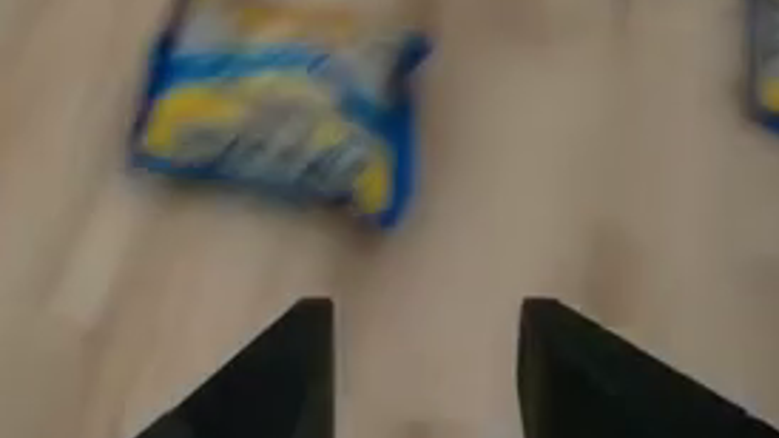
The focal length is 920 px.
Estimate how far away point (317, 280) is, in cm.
44.7
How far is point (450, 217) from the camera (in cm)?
48.5
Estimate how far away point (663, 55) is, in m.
0.592
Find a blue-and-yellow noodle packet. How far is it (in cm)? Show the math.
Location: (280, 106)
Edges: (152, 62), (412, 125)
Span in the image = sqrt((412 - 152)**2 + (125 - 62)**2) = 268 px
Real span ~ 13.3 cm
Distance from the camera = focal length * real span / span in the image = 920 * 13.3 / 268 = 45.7 cm
